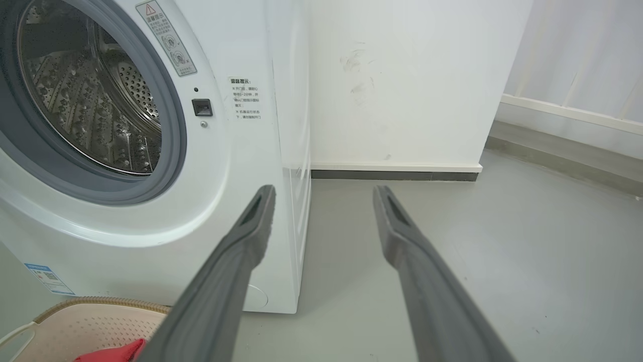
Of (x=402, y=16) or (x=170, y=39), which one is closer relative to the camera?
(x=170, y=39)

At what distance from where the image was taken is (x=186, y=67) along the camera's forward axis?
0.966 feet

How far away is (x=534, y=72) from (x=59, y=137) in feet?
6.01

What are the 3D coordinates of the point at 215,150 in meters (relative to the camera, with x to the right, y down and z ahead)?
(-0.150, -0.040, 0.352)

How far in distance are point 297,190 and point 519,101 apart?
1.45m

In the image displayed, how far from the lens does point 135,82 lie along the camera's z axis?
26.96 inches

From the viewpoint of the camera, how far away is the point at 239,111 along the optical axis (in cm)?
30.0

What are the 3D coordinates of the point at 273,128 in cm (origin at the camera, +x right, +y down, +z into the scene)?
(-5.9, -6.3, 31.1)

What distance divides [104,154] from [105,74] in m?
0.23

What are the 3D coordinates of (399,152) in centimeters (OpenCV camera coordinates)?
(30.9, -10.4, 97.4)

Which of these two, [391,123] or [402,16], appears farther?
[391,123]

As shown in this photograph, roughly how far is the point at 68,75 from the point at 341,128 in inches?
30.80

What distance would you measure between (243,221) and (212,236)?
1.224ft

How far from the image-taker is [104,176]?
45.9 cm

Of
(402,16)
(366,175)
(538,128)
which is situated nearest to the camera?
(402,16)

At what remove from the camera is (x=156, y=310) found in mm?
431

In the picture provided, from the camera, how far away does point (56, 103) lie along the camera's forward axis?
528 mm

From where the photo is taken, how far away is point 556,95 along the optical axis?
1.19 metres

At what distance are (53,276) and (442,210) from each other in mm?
1087

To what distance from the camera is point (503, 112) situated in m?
1.40

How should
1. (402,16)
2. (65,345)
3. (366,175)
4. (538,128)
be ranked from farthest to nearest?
(538,128) > (366,175) > (402,16) > (65,345)

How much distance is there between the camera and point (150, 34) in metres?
0.28
